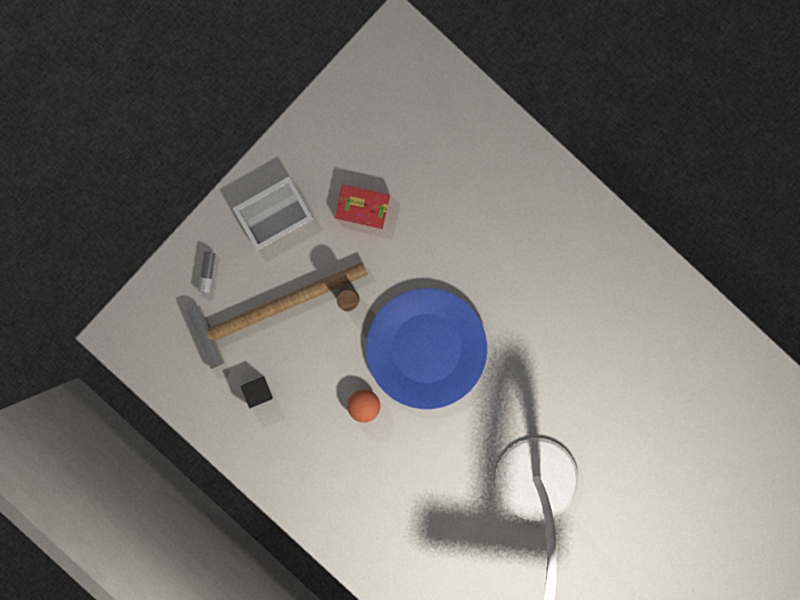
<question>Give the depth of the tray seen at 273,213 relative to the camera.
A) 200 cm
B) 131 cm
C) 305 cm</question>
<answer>C</answer>
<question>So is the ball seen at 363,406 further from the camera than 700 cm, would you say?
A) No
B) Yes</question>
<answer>A</answer>
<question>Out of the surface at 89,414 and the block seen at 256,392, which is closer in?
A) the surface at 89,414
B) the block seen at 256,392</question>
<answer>B</answer>
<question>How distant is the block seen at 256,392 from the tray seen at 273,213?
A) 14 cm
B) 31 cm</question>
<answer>B</answer>
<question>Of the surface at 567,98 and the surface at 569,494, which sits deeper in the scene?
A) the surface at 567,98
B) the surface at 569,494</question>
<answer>A</answer>
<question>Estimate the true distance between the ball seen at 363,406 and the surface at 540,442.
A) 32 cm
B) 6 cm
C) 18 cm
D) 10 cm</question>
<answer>A</answer>
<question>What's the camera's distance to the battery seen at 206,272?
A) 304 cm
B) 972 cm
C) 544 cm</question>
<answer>A</answer>
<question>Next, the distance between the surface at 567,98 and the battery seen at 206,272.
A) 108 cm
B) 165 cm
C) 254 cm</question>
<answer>A</answer>
